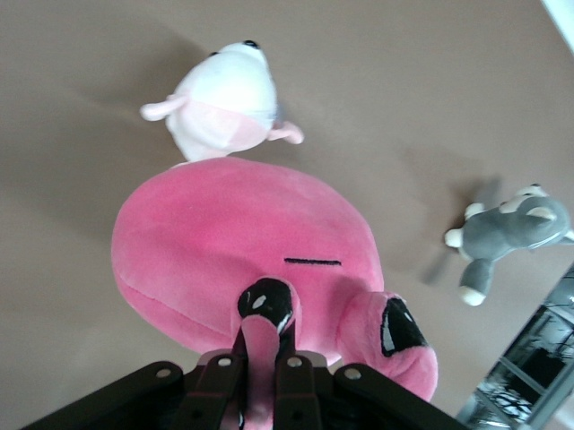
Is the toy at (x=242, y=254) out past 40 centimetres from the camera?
no
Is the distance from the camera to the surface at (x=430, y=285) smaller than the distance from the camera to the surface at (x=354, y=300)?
no
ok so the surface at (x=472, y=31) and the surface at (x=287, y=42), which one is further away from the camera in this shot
the surface at (x=472, y=31)
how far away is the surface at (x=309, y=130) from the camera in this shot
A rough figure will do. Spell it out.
fifty-four centimetres
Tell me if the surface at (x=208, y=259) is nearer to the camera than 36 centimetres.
yes
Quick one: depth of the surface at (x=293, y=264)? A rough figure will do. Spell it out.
eighteen centimetres
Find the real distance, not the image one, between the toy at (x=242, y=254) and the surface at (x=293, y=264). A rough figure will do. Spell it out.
three centimetres
